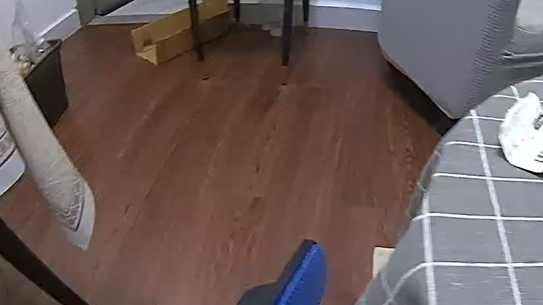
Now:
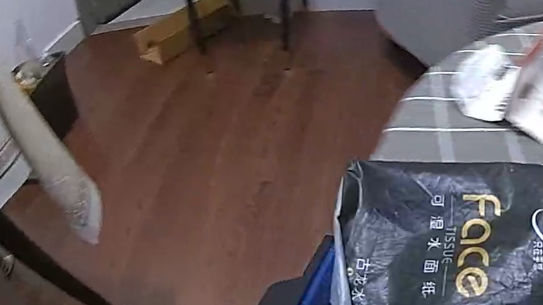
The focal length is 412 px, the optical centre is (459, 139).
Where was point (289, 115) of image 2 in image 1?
[285, 132]
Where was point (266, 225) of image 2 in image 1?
[257, 243]
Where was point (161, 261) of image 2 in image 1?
[146, 269]
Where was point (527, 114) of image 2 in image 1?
out of view
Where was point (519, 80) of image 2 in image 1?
out of view
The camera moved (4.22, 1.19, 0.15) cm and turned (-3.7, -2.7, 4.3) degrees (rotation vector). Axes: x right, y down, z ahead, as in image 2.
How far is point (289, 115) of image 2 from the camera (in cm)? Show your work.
In image 1: (285, 132)
Lens distortion: too large to triangulate
Depth by eye ≈ 107.6 cm
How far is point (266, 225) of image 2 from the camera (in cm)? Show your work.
In image 1: (257, 243)
Lens distortion: too large to triangulate
Depth by eye ≈ 79.1 cm
